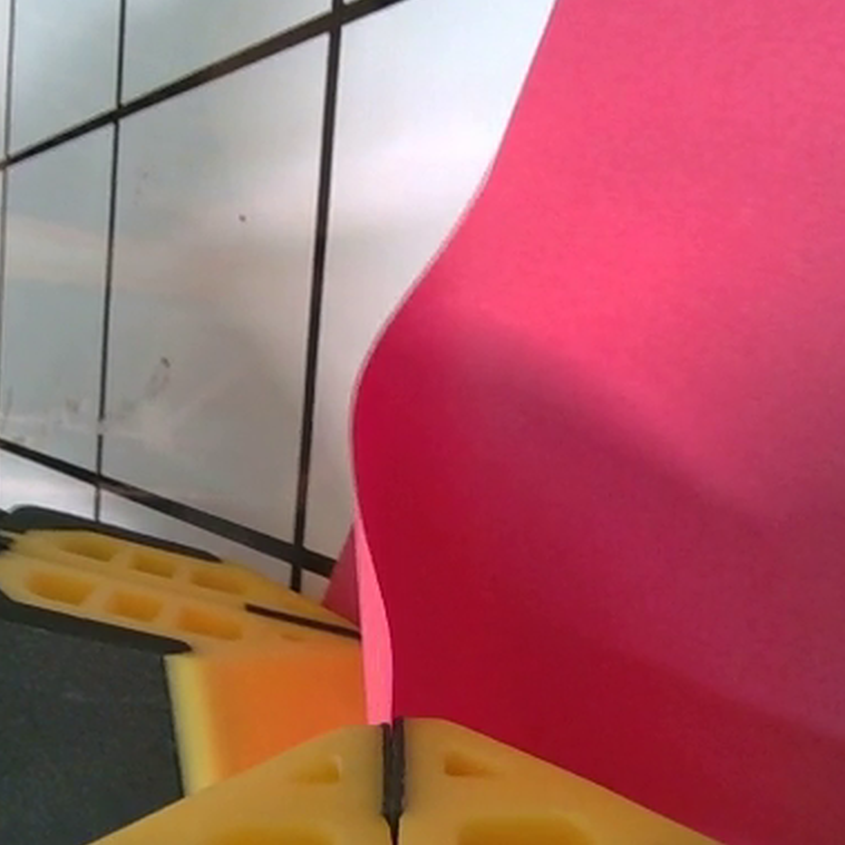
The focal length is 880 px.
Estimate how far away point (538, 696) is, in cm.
12.0
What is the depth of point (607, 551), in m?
0.113
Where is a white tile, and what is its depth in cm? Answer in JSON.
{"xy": [221, 159], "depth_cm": 19.3}
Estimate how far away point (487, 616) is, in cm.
12.7
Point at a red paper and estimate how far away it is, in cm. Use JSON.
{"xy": [725, 404], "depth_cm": 10.1}
